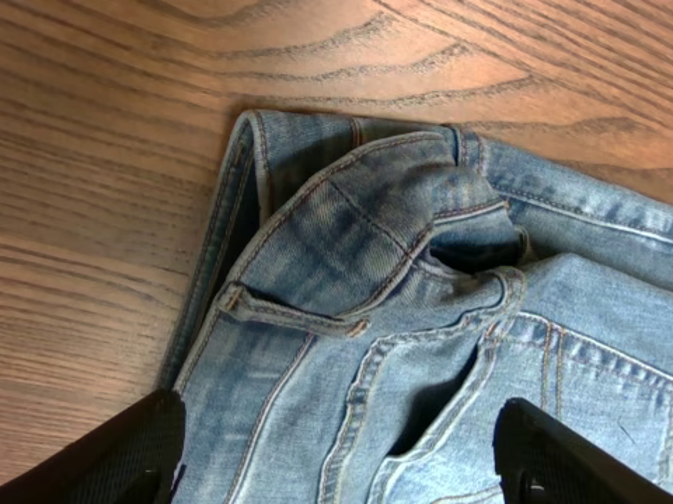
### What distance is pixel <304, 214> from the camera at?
15.0cm

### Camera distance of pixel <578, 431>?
19.8cm

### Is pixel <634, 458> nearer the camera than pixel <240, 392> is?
no

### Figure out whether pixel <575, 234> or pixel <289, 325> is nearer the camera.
pixel <289, 325>

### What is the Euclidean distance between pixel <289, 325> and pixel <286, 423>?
4.7cm

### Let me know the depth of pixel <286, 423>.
17.8cm

